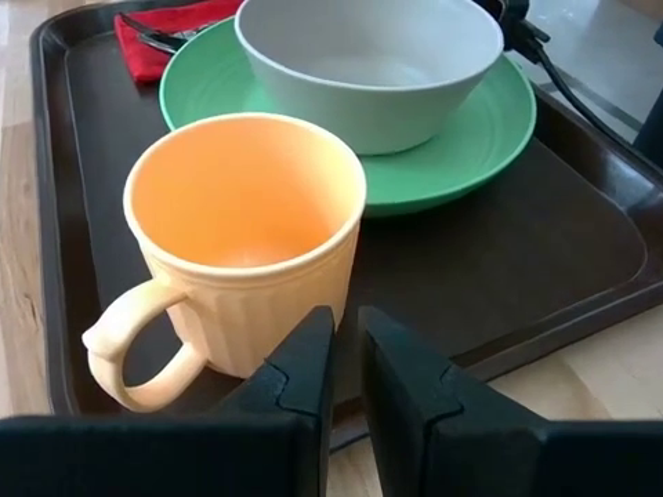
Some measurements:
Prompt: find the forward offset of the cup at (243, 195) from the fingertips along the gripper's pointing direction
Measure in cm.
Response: approx. 11.0cm

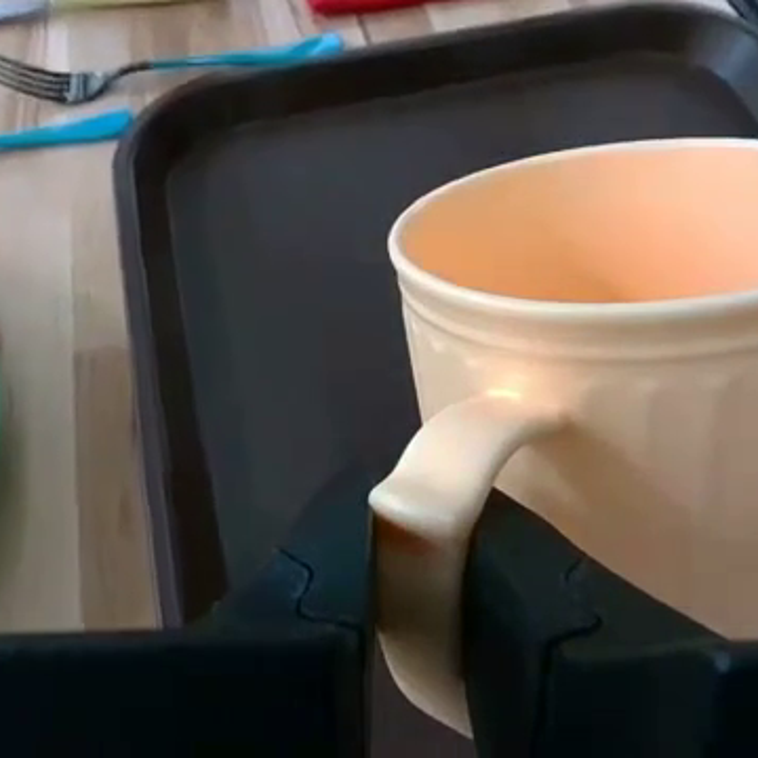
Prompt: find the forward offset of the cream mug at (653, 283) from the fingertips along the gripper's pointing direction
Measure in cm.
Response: approx. 6.2cm

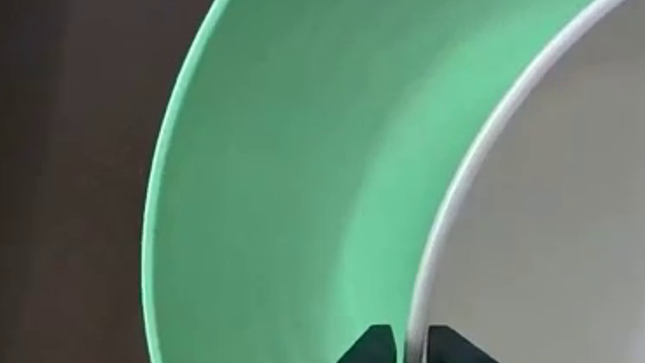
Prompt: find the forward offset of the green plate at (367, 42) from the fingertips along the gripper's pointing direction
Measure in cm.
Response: approx. 6.5cm

